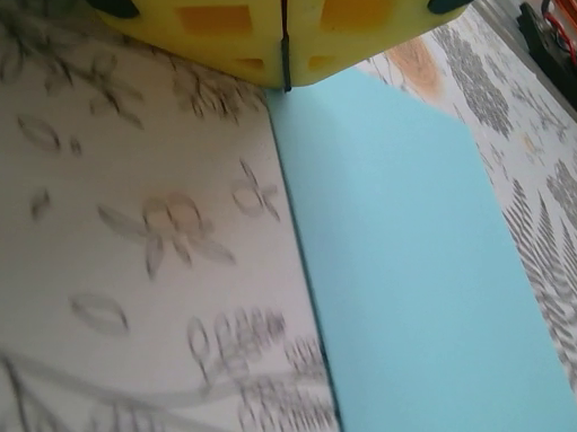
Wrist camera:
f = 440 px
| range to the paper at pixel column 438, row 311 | 9 cm |
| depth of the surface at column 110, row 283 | 5 cm |
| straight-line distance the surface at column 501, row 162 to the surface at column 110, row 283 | 16 cm |
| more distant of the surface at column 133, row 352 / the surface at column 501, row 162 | The surface at column 501, row 162 |
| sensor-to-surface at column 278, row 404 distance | 6 cm |
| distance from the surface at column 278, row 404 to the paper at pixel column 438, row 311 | 5 cm |
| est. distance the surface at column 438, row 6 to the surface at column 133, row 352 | 6 cm |
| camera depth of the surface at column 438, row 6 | 6 cm |
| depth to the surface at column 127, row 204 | 6 cm |
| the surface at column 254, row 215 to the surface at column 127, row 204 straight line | 2 cm |
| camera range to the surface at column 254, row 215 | 7 cm |
